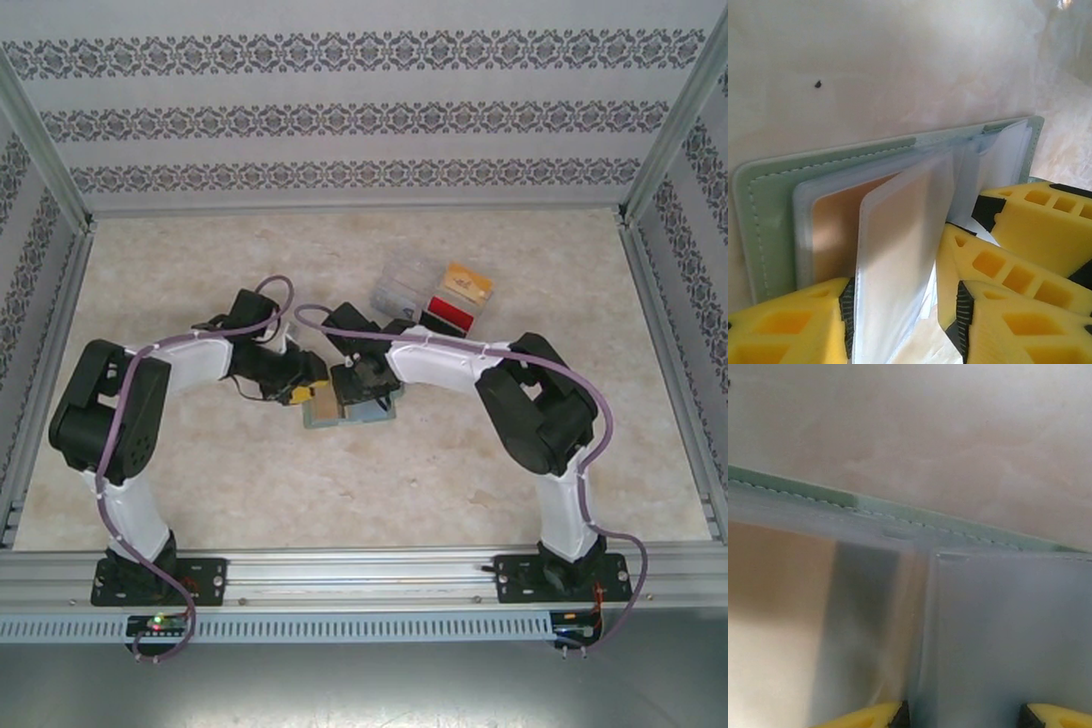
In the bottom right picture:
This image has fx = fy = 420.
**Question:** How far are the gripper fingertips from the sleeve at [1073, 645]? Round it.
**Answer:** approx. 3 cm

